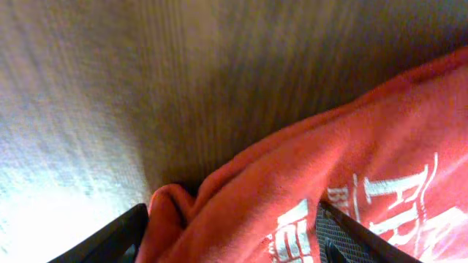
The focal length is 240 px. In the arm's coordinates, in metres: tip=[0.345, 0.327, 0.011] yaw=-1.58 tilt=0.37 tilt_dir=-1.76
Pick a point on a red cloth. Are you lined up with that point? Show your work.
Red cloth: pixel (371, 157)
Spot straight below the gripper: (232, 215)
Error right in the picture ~ 0.057 m
Error up in the picture ~ 0.021 m
Picture right, in the arm's axes = (cos(yaw), sin(yaw)) = (cos(-1.58), sin(-1.58)) = (-0.009, -1.000)
Picture up, in the arm's axes = (-sin(yaw), cos(yaw)) = (1.000, -0.009)
Move = error right * picture right + error up * picture up = 0.057 * (-0.009, -1.000) + 0.021 * (1.000, -0.009) = (0.020, -0.057) m
New position = tip + move = (0.345, 0.327) + (0.020, -0.057) = (0.365, 0.270) m
Length of the move = sqrt(0.020**2 + (-0.057)**2) = 0.060 m
Lined up (within 0.02 m)? 0.060 >= 0.02, so no
